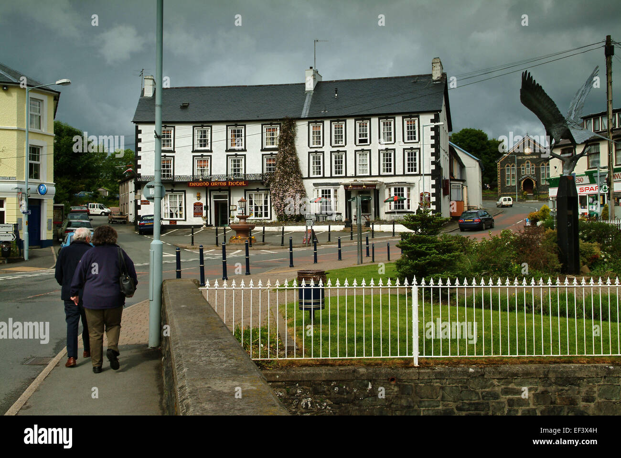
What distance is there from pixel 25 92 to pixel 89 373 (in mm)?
29031

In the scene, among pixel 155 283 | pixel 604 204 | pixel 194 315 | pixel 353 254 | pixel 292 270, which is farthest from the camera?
pixel 604 204

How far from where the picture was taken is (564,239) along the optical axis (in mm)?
14711

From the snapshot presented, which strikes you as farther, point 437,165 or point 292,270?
point 437,165

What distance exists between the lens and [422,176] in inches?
1795

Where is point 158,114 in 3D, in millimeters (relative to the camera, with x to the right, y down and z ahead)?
(-2455, -1856, 8773)

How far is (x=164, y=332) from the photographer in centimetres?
720

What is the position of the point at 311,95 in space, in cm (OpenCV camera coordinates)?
(11, -1206, 4906)

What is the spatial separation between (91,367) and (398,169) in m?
40.3

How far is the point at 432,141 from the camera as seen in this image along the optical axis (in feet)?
147

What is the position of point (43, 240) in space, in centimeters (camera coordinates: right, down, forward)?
(-1570, 70, 3191)

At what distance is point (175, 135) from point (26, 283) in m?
32.5

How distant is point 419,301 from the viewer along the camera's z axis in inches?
469

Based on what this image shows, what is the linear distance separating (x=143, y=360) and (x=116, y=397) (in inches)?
65.1

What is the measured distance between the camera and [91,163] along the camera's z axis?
60344 mm

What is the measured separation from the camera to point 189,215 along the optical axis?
157 feet

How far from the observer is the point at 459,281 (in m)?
12.0

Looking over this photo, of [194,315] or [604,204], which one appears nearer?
[194,315]

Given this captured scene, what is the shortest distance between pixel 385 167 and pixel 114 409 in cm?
4198

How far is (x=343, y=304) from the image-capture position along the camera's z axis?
37.4 feet

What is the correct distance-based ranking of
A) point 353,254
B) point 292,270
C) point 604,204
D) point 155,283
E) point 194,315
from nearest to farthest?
point 194,315
point 155,283
point 292,270
point 353,254
point 604,204

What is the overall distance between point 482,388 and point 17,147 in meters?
30.5
